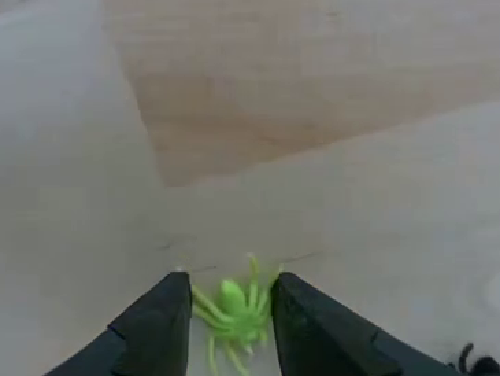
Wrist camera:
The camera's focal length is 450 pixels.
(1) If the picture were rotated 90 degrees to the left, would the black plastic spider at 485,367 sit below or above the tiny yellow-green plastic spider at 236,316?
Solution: Above
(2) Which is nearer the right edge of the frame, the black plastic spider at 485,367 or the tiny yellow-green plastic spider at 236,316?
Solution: The black plastic spider
